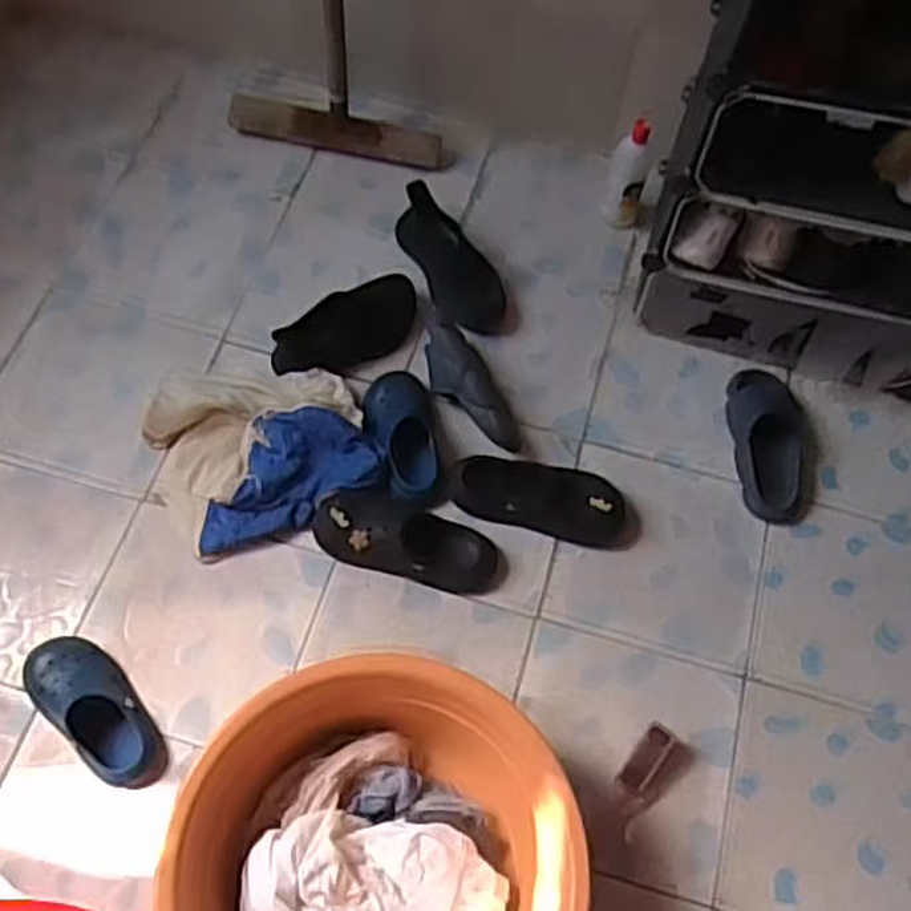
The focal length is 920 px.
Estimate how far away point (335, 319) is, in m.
1.433
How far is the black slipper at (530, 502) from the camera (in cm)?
136.3
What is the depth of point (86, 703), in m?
1.164
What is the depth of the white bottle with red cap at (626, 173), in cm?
157.0
